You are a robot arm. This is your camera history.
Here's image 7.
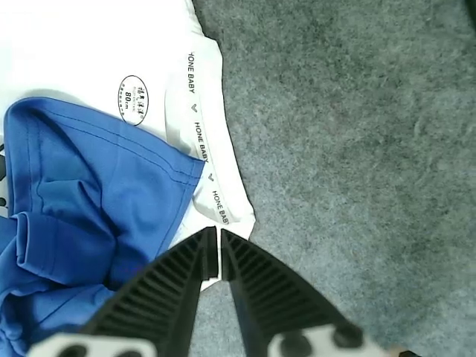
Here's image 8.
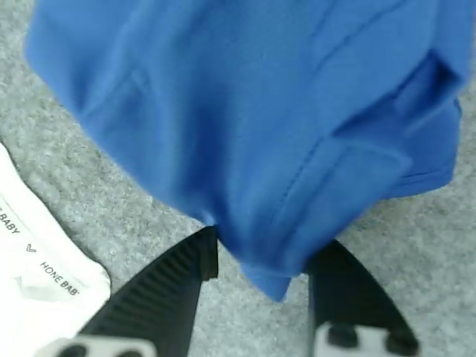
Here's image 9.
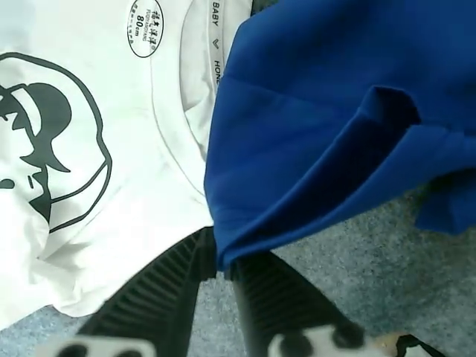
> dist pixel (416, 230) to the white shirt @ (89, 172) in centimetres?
The distance is about 22.0 cm.
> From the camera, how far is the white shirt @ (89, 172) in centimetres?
Its depth is about 22.4 cm.
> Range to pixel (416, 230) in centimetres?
I'd say 22.3 cm.
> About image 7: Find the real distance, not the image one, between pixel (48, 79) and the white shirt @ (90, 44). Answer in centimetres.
That's roughly 3.9 cm.
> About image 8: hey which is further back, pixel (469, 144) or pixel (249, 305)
Pixel (249, 305) is more distant.
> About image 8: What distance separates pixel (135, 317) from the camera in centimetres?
8.6 cm.
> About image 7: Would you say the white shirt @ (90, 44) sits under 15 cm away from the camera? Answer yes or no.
no
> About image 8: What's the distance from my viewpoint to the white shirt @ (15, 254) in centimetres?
Somewhere near 18.1 cm.
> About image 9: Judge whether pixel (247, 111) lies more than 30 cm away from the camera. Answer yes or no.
no
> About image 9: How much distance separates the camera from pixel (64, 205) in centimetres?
It's about 23.2 cm away.
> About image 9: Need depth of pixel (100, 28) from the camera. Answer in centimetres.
That's 20.3 cm.
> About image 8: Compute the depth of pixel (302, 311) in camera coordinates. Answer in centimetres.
Roughly 18.8 cm.
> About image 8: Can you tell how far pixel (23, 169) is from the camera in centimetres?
Pixel (23, 169) sits about 18.0 cm away.
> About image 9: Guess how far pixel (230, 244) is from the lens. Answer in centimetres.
Pixel (230, 244) sits about 12.3 cm away.
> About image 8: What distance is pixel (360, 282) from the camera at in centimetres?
9.6 cm from the camera.
